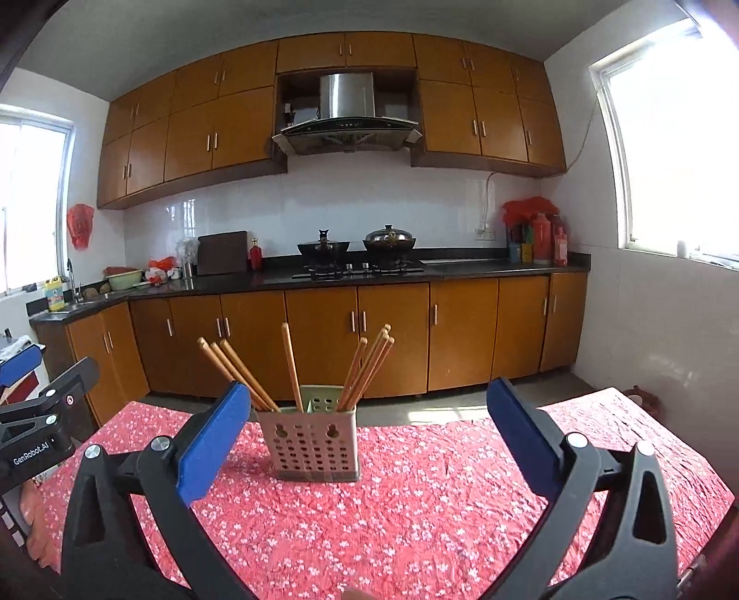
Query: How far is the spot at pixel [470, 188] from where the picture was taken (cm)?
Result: 191.1 centimetres, roughly.
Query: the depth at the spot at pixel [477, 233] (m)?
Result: Estimated at 1.980 metres.
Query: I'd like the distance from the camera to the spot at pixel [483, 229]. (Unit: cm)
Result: It's about 197.6 centimetres away.
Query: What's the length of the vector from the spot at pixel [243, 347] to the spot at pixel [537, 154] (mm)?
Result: Estimated: 2256 millimetres.
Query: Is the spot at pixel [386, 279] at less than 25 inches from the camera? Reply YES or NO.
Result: NO
